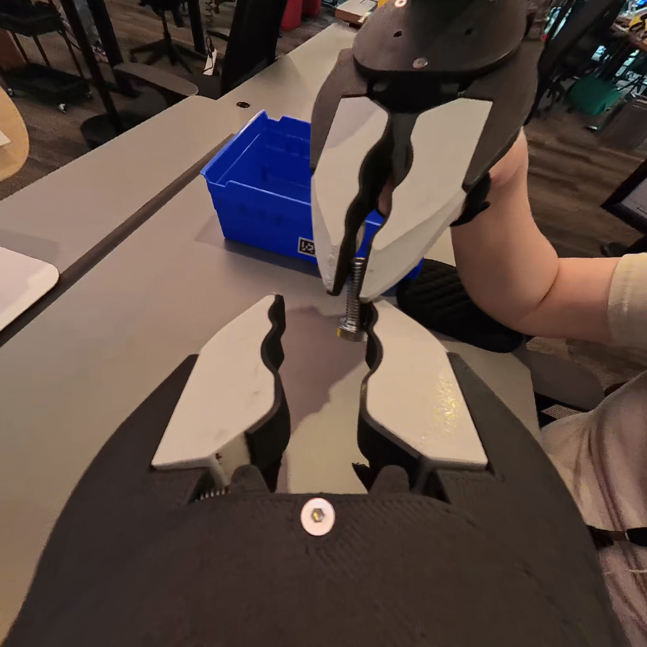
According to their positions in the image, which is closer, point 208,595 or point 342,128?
point 208,595

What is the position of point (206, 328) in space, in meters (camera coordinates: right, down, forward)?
(-0.138, 0.006, 0.338)

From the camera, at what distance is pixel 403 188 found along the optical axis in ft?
0.365

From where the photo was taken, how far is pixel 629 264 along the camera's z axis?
0.298 m

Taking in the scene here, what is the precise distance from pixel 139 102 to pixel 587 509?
163.8 centimetres

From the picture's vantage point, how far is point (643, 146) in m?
3.121

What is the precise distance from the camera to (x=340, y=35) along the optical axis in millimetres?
1265

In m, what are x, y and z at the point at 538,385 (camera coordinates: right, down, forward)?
(0.377, 0.108, 0.496)

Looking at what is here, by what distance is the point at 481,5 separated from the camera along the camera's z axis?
0.388 feet

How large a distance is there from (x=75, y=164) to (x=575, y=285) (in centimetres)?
73.9

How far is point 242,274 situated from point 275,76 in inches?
33.80

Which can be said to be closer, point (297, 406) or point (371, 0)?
point (297, 406)

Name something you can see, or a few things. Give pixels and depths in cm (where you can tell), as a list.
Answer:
- grey table (134, 309): 33.7 cm
- steel bolt (353, 302): 12.6 cm
- blue bin (259, 184)
- white board (9, 283): 32.6 cm

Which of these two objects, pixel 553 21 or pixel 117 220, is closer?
pixel 117 220

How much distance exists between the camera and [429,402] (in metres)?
0.076

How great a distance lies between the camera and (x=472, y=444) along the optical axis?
0.216 feet

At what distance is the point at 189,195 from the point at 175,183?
38mm

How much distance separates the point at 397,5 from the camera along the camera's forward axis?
0.131 meters
